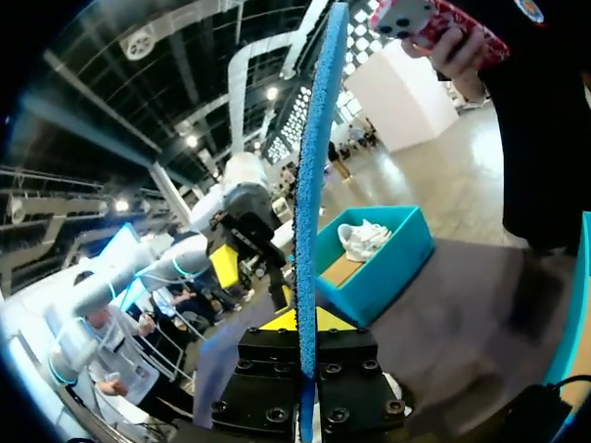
Operator: The surface at (429, 295) — depth in metres? No need to be exact.
Robot: 0.4
Operator: what is distance of the surface at (154, 197) to the camera
Measure in metres. No need to be exact.
Robot: 6.3
Operator: Check whether the distance from the camera to the surface at (323, 240) is below 0.44 metres. True or false?
Robot: False
Operator: Compare the depth of the surface at (402, 99) and the insole at (314, 188). Which is farther?
Robot: surface at (402, 99)
Operator: Need depth of the surface at (146, 146) from the camera. Measure in metres. No need to be exact.
Robot: 4.8
